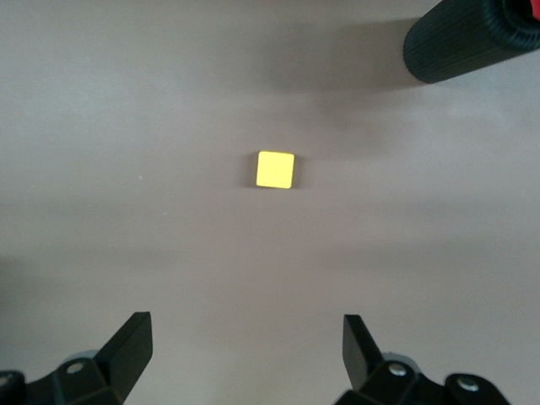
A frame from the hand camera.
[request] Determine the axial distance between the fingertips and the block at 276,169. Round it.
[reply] Around 32 centimeters
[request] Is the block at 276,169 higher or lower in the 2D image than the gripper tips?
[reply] Higher
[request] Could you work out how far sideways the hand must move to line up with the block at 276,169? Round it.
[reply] Right: 2 centimeters
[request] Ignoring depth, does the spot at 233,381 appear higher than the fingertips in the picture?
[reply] No
